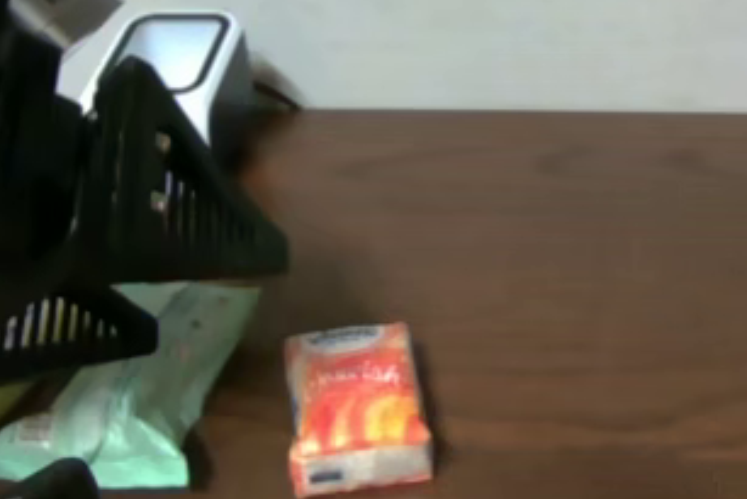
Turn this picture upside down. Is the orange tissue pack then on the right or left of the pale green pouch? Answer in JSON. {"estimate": "left"}
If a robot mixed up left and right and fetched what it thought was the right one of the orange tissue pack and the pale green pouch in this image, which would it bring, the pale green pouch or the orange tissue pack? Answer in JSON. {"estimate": "the pale green pouch"}
